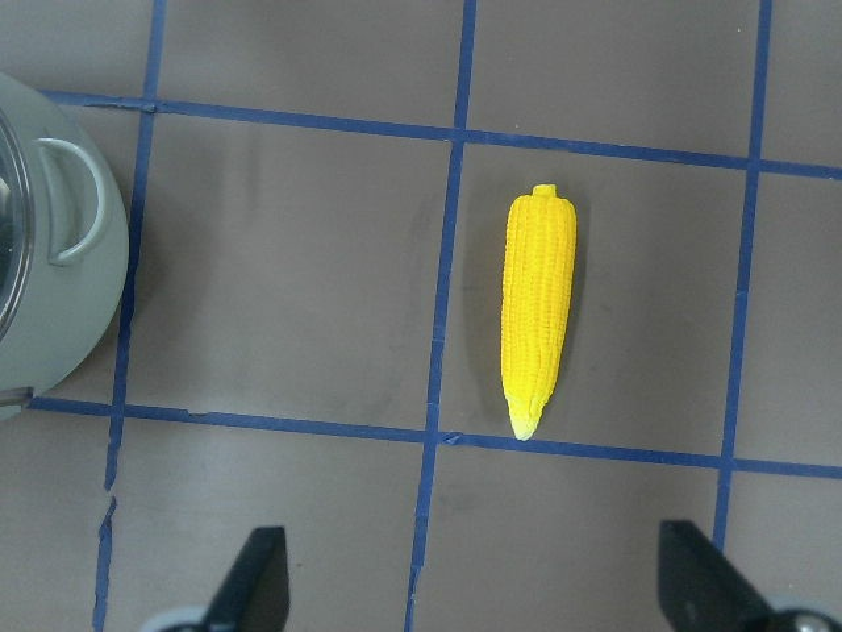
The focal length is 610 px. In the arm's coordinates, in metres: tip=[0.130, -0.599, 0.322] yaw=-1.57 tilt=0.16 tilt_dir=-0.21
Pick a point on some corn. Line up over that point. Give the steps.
Corn: pixel (542, 217)
Where the gripper would land: (430, 413)
Error right in the picture ≈ 0.083 m
Error up in the picture ≈ 0.143 m
Picture right, in the arm's axes = (cos(yaw), sin(yaw)) = (cos(-1.57), sin(-1.57)) = (0.001, -1.000)
Picture up, in the arm's axes = (-sin(yaw), cos(yaw)) = (1.000, 0.001)
Move = error right × picture right + error up × picture up = 0.083 × (0.001, -1.000) + 0.143 × (1.000, 0.001) = (0.143, -0.083) m
Target = tip + move = (0.130, -0.599) + (0.143, -0.083) = (0.273, -0.682) m
Distance to move = √(0.143² + (-0.083)²) = 0.165 m
Lined up before moving (within 0.02 m)? 0.165 ≥ 0.02, so no
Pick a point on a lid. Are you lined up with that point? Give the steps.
Lid: pixel (16, 204)
Where the gripper would land: (430, 413)
Error right in the picture ≈ -0.235 m
Error up in the picture ≈ 0.139 m
Picture right, in the arm's axes = (cos(yaw), sin(yaw)) = (cos(-1.57), sin(-1.57)) = (0.001, -1.000)
Picture up, in the arm's axes = (-sin(yaw), cos(yaw)) = (1.000, 0.001)
Move = error right × picture right + error up × picture up = -0.235 × (0.001, -1.000) + 0.139 × (1.000, 0.001) = (0.139, 0.235) m
Target = tip + move = (0.130, -0.599) + (0.139, 0.235) = (0.269, -0.364) m
Distance to move = √(0.139² + 0.235²) = 0.273 m
Lined up (within 0.02 m)? 0.273 ≥ 0.02, so no
